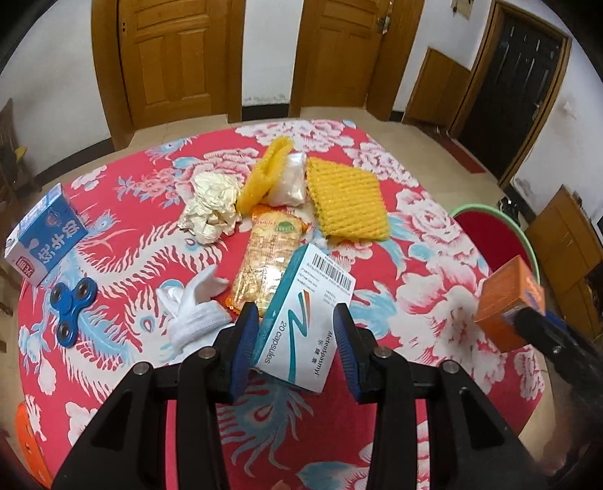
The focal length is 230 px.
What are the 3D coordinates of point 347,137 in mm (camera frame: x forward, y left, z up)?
(342, -79, 183)

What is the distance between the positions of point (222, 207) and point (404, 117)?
2344mm

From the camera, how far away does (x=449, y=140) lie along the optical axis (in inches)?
76.09

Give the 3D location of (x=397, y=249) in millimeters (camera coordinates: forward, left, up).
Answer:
(213, -96, 0)

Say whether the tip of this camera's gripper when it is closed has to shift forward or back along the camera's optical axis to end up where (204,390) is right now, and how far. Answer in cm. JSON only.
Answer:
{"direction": "back", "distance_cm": 7.3}

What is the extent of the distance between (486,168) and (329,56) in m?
1.95

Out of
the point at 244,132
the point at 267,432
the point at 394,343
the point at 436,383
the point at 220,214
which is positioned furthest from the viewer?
the point at 244,132

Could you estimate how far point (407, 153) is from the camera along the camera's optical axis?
4.934 feet

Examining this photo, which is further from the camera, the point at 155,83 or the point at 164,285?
the point at 155,83

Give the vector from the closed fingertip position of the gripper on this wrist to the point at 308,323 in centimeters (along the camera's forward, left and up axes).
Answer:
(0.3, -0.6, -0.9)

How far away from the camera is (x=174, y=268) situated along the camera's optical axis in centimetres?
17.7

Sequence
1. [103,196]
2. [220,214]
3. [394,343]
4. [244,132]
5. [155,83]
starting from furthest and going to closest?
[155,83]
[244,132]
[103,196]
[220,214]
[394,343]

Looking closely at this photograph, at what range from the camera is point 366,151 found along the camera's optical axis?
0.32 m

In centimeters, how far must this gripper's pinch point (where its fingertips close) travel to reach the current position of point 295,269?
2.6

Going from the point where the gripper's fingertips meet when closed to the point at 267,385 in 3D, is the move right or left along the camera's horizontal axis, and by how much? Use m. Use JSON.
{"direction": "left", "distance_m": 0.021}

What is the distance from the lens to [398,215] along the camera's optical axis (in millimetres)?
245

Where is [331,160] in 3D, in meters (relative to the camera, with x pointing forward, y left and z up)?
(0.292, -0.043, 0.119)

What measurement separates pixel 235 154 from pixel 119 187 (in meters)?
0.17

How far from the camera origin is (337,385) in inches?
5.51

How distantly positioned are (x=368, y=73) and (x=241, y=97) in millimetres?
1246

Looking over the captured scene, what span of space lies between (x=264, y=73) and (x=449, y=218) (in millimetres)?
1542

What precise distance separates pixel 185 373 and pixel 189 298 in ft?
0.21

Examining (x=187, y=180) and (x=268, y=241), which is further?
(x=187, y=180)

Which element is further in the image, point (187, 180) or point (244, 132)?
point (244, 132)

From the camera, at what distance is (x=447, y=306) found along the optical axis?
18.2cm

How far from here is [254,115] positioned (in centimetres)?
146.4

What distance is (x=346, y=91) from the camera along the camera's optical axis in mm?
1740
